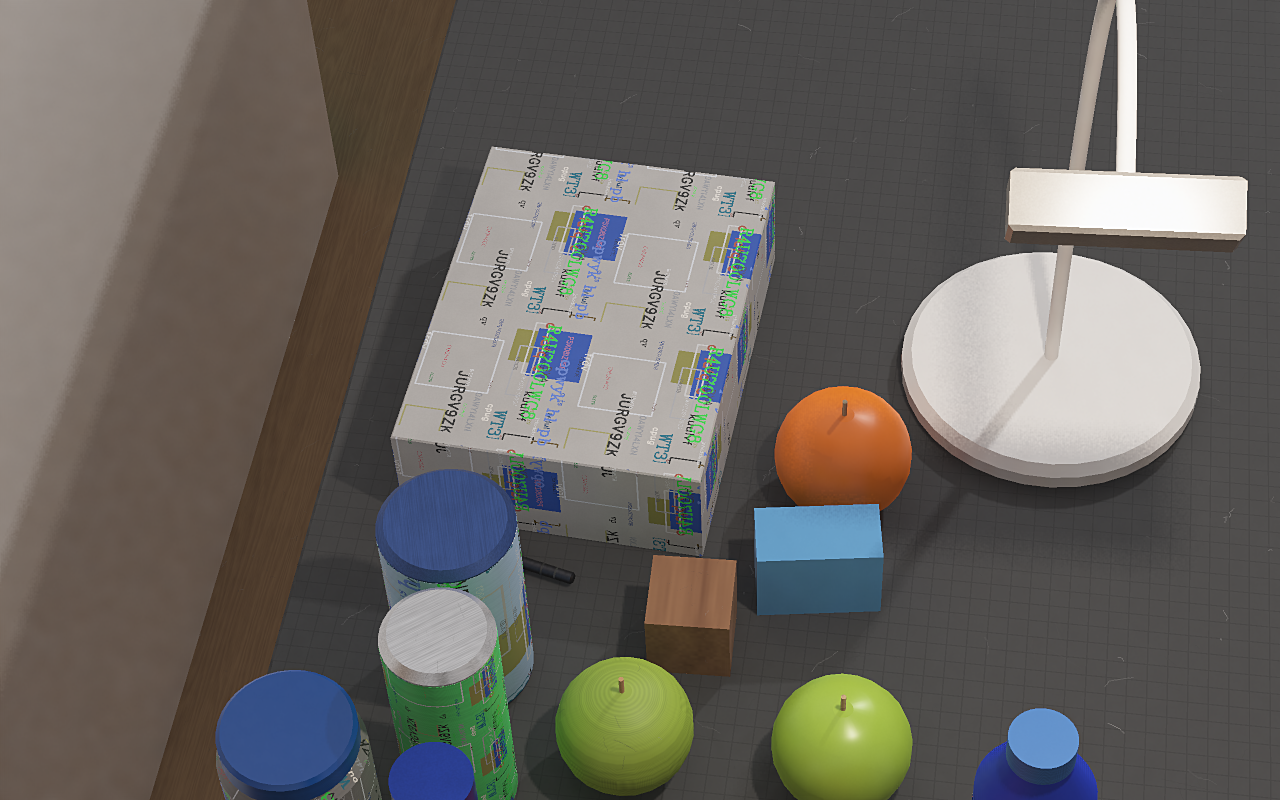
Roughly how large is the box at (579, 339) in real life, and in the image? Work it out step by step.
Real size: about 16.7 cm
Edges: (437, 305), (745, 379)
Size in the image = sqrt((745 - 437)^2 + (379 - 305)^2) = 317 px
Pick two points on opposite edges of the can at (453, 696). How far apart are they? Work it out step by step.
Real size: about 5.2 cm
Edges: (390, 705), (505, 689)
Size in the image = sqrt((505 - 390)^2 + (705 - 689)^2) = 116 px
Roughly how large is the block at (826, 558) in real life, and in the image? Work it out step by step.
Real size: about 6.3 cm
Edges: (754, 561), (883, 557)
Size in the image = sqrt((883 - 754)^2 + (561 - 557)^2) = 129 px
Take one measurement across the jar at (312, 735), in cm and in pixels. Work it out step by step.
Real size: about 6.7 cm
Edges: (216, 735), (367, 735)
Size in the image = 367 - 216 = 151 px
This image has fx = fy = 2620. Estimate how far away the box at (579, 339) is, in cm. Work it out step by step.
Distance from the camera = focal length * real size / size in the image = 2620 * 16.7 / 317 = 138.0 cm
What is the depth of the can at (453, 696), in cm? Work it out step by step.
Distance from the camera = focal length * real size / size in the image = 2620 * 5.2 / 116 = 117.4 cm
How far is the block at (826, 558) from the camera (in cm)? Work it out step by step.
Distance from the camera = focal length * real size / size in the image = 2620 * 6.3 / 129 = 128.0 cm
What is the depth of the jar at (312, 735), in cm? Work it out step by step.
Distance from the camera = focal length * real size / size in the image = 2620 * 6.7 / 151 = 116.3 cm
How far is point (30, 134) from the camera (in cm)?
188.8
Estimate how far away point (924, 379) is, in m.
1.394
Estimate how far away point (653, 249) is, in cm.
139.9
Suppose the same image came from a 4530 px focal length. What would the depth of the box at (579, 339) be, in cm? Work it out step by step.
Distance from the camera = focal length * real size / size in the image = 4530 * 16.7 / 317 = 238.6 cm
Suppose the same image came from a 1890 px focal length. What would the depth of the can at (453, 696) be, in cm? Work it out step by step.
Distance from the camera = focal length * real size / size in the image = 1890 * 5.2 / 116 = 84.7 cm
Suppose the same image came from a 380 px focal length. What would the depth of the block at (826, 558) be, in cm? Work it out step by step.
Distance from the camera = focal length * real size / size in the image = 380 * 6.3 / 129 = 18.6 cm
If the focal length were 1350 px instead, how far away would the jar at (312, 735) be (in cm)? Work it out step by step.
Distance from the camera = focal length * real size / size in the image = 1350 * 6.7 / 151 = 59.9 cm
